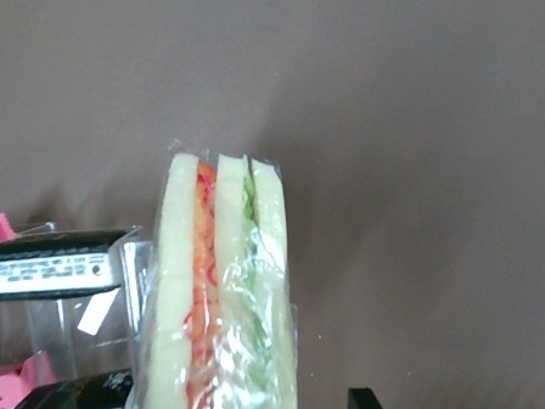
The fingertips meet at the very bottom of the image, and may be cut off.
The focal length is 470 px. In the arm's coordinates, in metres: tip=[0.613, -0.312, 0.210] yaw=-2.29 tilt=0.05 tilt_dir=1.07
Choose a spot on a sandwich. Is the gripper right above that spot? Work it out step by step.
Sandwich: at (217, 367)
Going straight down, the gripper lands at: (216, 394)
Error right in the image ≈ 0.000 m
Error up in the image ≈ 0.011 m
Image right, in the arm's axes = (cos(yaw), sin(yaw)) = (cos(-2.29), sin(-2.29)) = (-0.659, -0.752)
Image up, in the arm's axes = (-sin(yaw), cos(yaw)) = (0.752, -0.659)
Move = error right · image right + error up · image up = 0.000 · (-0.659, -0.752) + 0.011 · (0.752, -0.659) = (0.008, -0.007) m
Target = tip + move = (0.613, -0.312) + (0.008, -0.007) = (0.621, -0.319) m
Length of the move = √(0.008² + (-0.007)²) = 0.011 m
Lined up (within 0.02 m)? 0.011 < 0.02, so yes
